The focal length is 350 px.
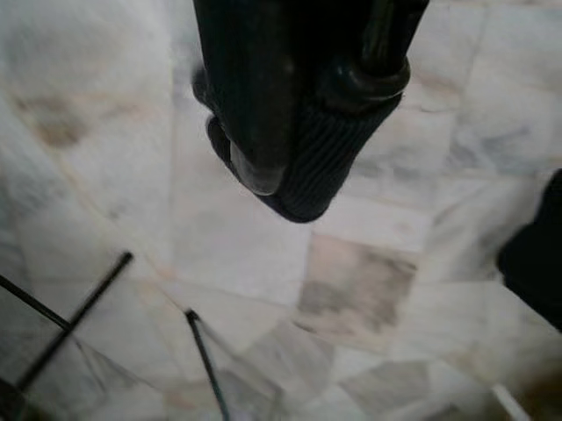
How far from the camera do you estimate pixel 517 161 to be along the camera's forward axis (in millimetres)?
848

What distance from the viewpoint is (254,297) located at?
885mm

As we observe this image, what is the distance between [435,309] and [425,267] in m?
0.157

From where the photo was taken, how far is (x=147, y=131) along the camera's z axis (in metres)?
0.670

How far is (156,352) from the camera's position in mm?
913

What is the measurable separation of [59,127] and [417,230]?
80.8 cm

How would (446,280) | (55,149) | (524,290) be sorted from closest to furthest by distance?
(55,149) → (524,290) → (446,280)

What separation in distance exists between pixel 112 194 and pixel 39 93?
0.712 ft

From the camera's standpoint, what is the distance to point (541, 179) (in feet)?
2.887

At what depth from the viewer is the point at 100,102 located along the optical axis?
2.091ft

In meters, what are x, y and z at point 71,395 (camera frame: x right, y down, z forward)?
(-0.566, 0.483, 0.930)

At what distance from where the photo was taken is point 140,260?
796 millimetres

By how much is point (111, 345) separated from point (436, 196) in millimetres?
888

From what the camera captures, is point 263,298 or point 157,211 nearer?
point 157,211

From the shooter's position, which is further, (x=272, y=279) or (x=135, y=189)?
(x=272, y=279)

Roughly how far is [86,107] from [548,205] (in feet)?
3.232

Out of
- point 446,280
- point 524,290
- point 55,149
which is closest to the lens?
point 55,149

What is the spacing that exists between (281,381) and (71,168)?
0.793 m

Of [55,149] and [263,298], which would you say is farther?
[263,298]

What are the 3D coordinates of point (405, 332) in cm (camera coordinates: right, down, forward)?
(35.5, 34.3, 101.8)

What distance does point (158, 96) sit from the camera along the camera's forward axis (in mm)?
647

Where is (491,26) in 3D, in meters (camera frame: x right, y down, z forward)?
(0.411, -0.372, 0.691)

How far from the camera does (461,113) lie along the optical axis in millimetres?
761
